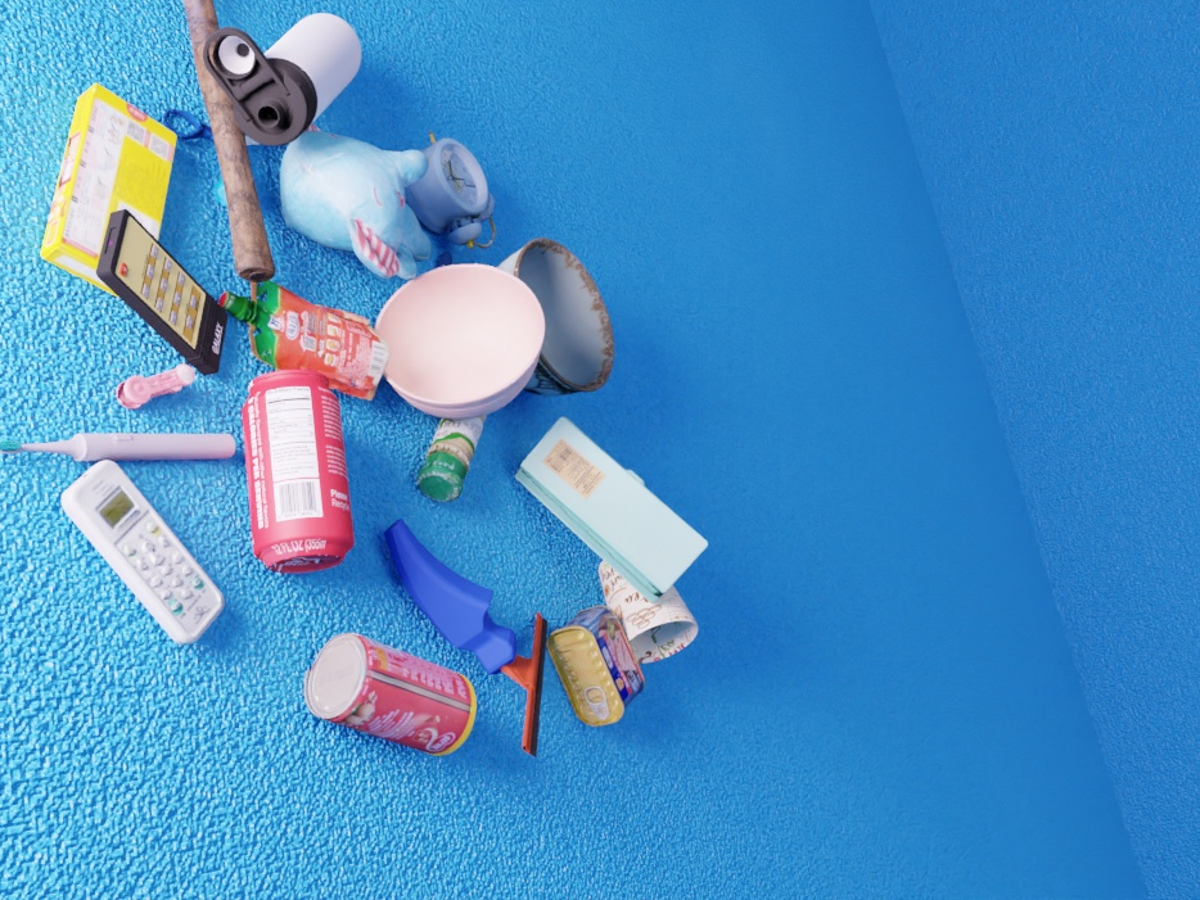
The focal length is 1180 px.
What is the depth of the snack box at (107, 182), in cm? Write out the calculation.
Edge pixels: (132, 104), (88, 282)
Actual size ≈ 13.5 cm
Size in the image = √((132 - 88)² + (282 - 104)²) = 183 px
Depth = focal length · actual size / size in the image = 1180 · 13.5 / 183 = 87.0 cm
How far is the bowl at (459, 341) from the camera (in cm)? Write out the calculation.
Edge pixels: (374, 327), (545, 326)
Actual size ≈ 15.3 cm
Size in the image = √((545 - 374)² + (327 - 326)²) = 171 px
Depth = focal length · actual size / size in the image = 1180 · 15.3 / 171 = 105.6 cm
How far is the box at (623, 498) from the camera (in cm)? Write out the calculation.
Edge pixels: (538, 443), (683, 574)
Actual size ≈ 18.8 cm
Size in the image = √((683 - 538)² + (574 - 443)²) = 195 px
Depth = focal length · actual size / size in the image = 1180 · 18.8 / 195 = 113.8 cm
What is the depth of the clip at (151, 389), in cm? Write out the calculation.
Edge pixels: (117, 400), (194, 368)
Actual size ≈ 6.0 cm
Size in the image = √((194 - 117)² + (400 - 368)²) = 83 px
Depth = focal length · actual size / size in the image = 1180 · 6.0 / 83 = 85.3 cm
